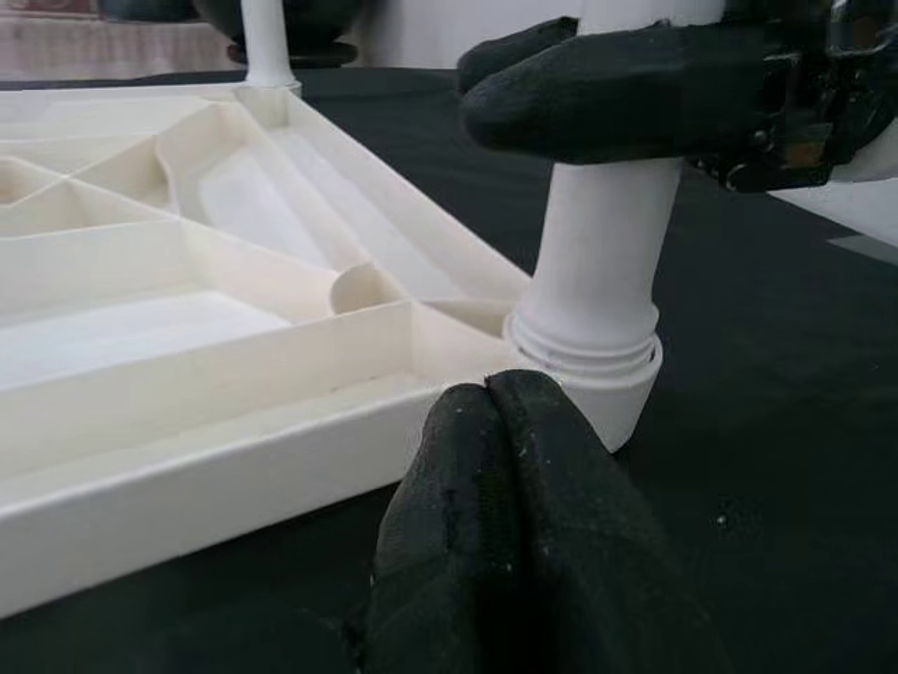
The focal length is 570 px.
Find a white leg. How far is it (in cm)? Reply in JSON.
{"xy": [260, 27], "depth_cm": 52.4}
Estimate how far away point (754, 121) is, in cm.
13.7
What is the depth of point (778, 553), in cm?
17.8
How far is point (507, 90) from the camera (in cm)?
13.5
